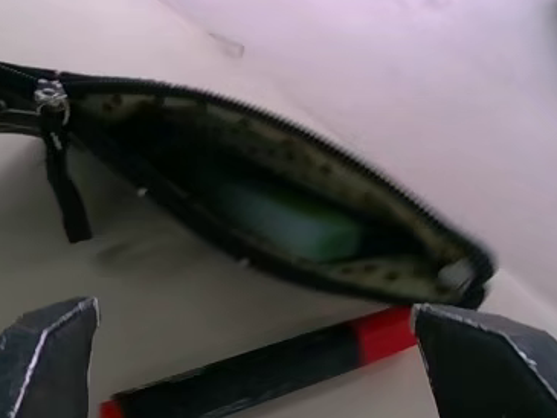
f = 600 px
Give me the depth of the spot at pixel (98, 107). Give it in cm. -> Approx. 20.6 centimetres.
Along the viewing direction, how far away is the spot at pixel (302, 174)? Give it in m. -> Approx. 0.207 metres.
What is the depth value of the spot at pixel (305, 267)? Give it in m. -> Approx. 0.204 metres.
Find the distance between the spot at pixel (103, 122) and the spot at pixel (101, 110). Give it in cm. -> Approx. 0.4 centimetres.
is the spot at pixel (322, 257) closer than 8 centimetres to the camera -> No.
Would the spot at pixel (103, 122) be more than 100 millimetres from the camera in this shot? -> Yes.
